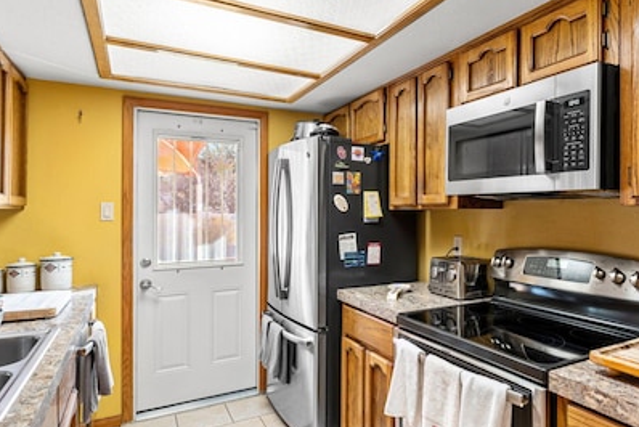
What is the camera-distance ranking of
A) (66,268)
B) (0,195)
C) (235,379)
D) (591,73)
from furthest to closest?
1. (235,379)
2. (66,268)
3. (0,195)
4. (591,73)

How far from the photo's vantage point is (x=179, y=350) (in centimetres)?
309

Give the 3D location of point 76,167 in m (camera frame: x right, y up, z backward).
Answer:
(-1.41, 0.26, -2.90)

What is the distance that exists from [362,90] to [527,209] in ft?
4.18

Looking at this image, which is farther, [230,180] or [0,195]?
[230,180]

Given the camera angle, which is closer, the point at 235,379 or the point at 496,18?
the point at 496,18

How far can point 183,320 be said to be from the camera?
311cm

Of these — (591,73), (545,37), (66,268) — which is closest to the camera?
(591,73)

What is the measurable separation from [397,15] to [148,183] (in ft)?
6.51

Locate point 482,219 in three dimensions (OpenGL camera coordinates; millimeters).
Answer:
(870, -32, -2294)

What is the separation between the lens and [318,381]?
2376mm

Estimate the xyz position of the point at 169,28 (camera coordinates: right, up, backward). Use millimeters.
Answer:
(-595, 752, -1995)

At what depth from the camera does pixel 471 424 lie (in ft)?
4.30

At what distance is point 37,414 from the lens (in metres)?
1.05

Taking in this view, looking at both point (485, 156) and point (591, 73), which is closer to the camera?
point (591, 73)

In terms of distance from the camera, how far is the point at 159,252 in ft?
10.1

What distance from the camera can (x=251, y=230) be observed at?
3278 millimetres

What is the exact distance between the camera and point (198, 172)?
3186mm

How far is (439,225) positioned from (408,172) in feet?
1.41

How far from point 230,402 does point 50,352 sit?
1865 mm

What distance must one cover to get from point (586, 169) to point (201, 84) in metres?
2.20

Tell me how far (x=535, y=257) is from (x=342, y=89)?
151 cm

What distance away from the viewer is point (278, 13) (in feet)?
5.89
